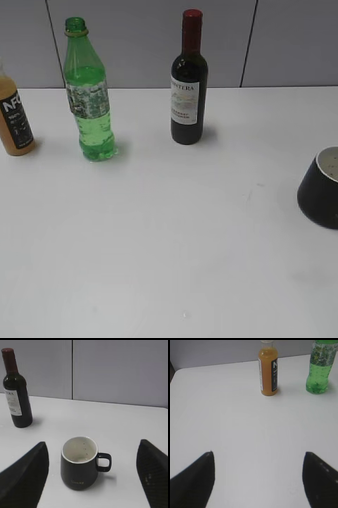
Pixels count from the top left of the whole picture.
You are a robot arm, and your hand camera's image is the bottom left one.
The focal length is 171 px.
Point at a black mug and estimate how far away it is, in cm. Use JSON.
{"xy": [81, 463], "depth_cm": 33.6}
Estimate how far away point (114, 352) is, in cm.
56.6
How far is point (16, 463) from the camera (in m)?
0.088
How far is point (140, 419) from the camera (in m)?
0.603
